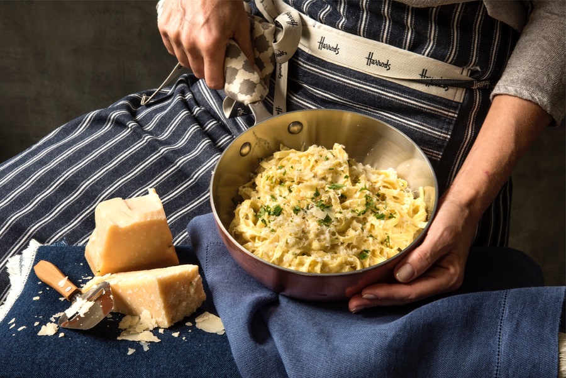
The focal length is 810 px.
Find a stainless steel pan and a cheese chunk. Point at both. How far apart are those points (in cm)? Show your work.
Stainless steel pan: pixel (302, 136), depth ≈ 94.9 cm
Cheese chunk: pixel (156, 292), depth ≈ 79.7 cm
Gap across the image ≈ 21.9 cm
Depth gap = 94.9 - 79.7 = 15.2 cm
Straight-line distance = sqrt(gap across the image^2 + depth gap^2) = sqrt(21.9^2 + 15.2^2) = 26.7 cm
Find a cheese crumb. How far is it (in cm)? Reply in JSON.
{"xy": [138, 327], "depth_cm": 81.1}
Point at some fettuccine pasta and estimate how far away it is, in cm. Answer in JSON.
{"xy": [326, 212], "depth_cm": 84.4}
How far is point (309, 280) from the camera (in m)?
0.77
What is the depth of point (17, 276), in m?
0.88
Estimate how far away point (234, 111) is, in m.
1.01
